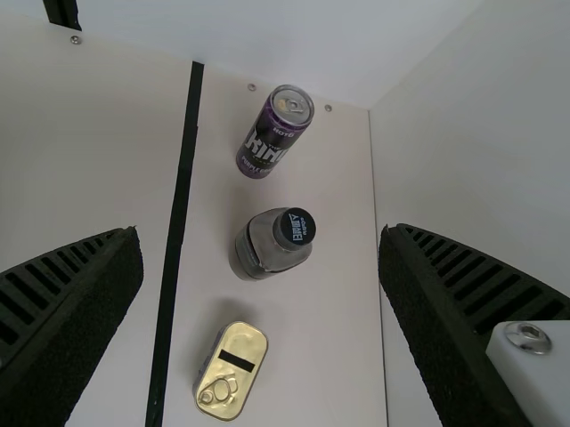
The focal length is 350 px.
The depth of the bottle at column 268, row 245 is 13.9 in.
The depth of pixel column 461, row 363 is 2.4 in.
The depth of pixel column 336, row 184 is 22.6 in.
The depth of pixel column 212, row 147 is 20.2 in.
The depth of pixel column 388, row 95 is 23.8 in.
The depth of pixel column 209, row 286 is 17.8 in.
